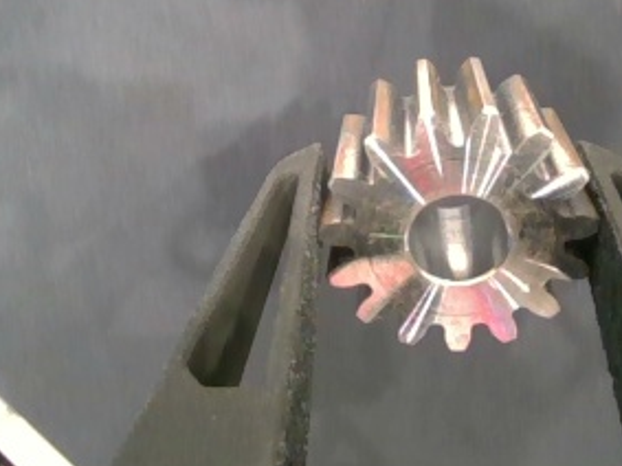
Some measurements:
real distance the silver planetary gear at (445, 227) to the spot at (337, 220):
1.7 centimeters
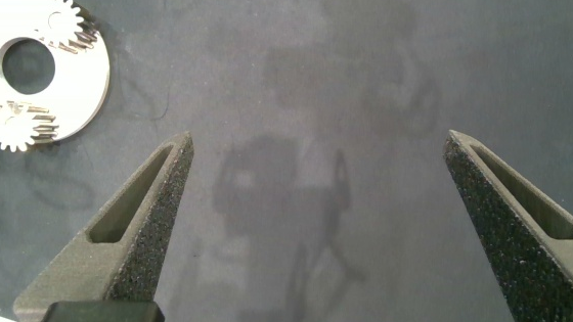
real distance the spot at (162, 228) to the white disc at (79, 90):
26.7 centimeters
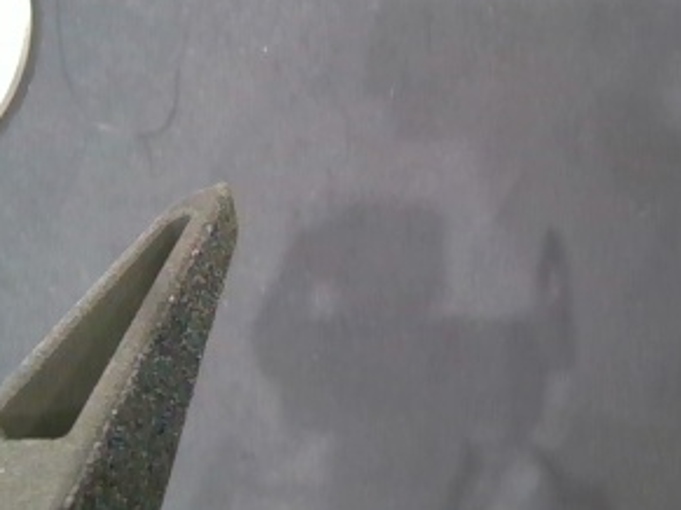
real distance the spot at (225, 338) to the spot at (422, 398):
8.4 centimeters
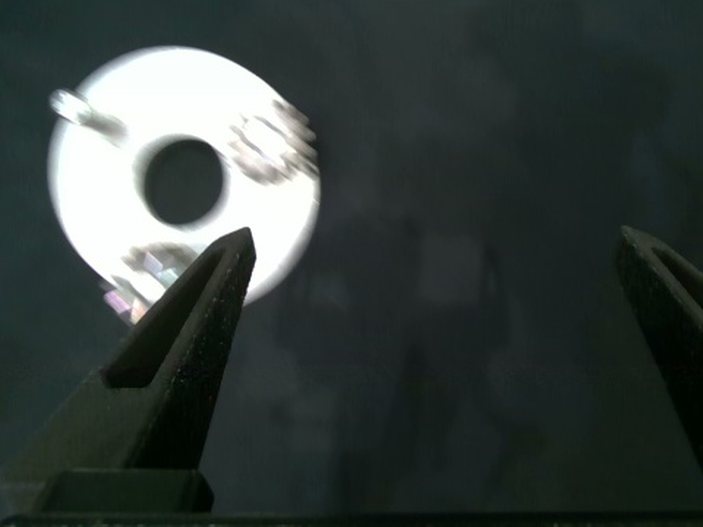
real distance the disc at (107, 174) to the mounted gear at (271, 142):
8.8 centimeters
